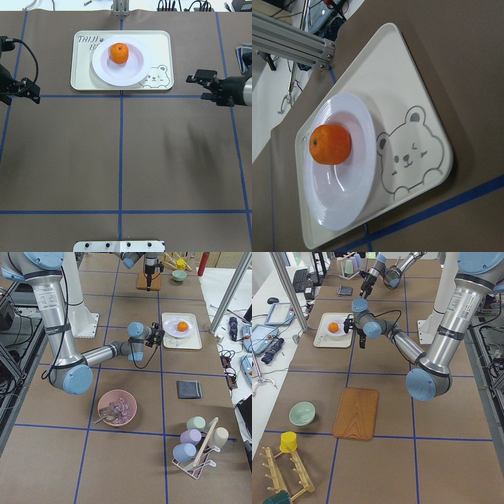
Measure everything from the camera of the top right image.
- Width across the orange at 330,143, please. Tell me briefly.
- About 7.1 centimeters, judging by the image.
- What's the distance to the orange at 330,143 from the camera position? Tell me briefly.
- About 39.7 centimeters from the camera.
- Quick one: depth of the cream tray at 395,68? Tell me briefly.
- About 37.0 centimeters.
